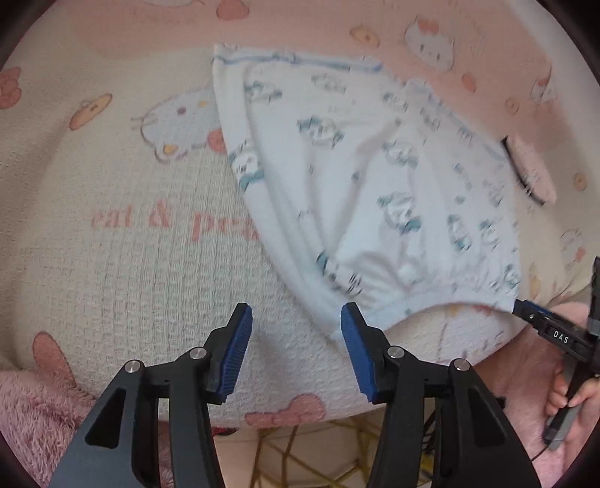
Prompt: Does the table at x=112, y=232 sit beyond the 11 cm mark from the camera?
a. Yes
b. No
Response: a

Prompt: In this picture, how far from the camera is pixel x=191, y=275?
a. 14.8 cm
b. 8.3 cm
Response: a

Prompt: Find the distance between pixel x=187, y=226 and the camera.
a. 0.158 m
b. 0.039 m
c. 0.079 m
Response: a

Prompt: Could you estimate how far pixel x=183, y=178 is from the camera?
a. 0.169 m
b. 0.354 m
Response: a

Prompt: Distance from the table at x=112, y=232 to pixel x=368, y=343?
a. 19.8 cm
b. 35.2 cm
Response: a

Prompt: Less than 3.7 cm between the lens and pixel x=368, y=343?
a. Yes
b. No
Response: b

